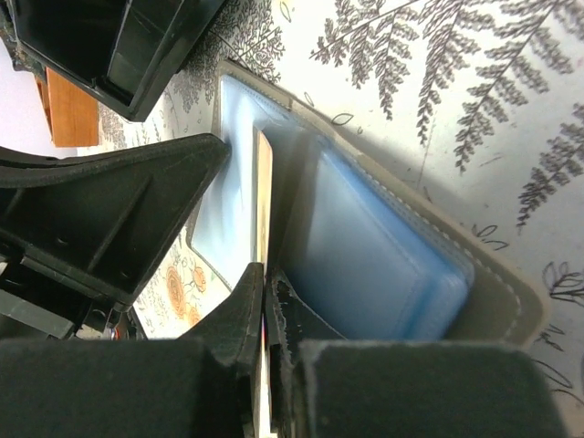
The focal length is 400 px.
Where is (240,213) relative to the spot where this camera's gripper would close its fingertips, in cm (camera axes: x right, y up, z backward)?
(-1.3, 2.3, -2.5)

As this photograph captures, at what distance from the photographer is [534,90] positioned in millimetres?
80

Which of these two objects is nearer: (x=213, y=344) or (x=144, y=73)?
(x=213, y=344)

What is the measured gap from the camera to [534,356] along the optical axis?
0.286 ft

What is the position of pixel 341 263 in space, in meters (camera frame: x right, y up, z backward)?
(0.015, -0.014, -0.123)

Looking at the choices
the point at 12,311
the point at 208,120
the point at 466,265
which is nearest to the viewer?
the point at 466,265

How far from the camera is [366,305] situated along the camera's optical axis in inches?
4.55

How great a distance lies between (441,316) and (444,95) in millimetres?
53

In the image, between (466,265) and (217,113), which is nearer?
(466,265)

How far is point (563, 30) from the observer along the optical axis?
75mm

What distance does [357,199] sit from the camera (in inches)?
4.49

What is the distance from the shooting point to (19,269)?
15.2cm

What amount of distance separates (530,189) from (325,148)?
0.058 metres

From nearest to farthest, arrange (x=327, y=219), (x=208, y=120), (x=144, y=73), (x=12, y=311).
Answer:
(x=327, y=219) → (x=12, y=311) → (x=144, y=73) → (x=208, y=120)

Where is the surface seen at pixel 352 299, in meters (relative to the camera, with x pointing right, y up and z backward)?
(0.018, -0.024, -0.120)

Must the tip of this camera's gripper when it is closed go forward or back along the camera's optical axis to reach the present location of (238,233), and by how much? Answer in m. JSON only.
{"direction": "forward", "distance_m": 0.029}

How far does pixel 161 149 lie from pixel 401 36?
106 millimetres

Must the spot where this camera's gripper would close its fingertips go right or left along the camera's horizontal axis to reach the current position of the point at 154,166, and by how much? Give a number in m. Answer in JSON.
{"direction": "left", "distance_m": 0.049}

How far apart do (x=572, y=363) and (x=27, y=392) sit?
9.4 cm

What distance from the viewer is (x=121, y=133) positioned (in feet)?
1.182

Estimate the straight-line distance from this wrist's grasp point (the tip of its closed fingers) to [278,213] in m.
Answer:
0.022

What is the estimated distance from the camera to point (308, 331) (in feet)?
0.273

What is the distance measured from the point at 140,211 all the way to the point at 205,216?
4.2cm

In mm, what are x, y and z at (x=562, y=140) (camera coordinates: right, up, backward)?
(51, 15, -78)

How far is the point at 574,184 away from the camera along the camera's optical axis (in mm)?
77

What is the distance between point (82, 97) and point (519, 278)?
0.460m
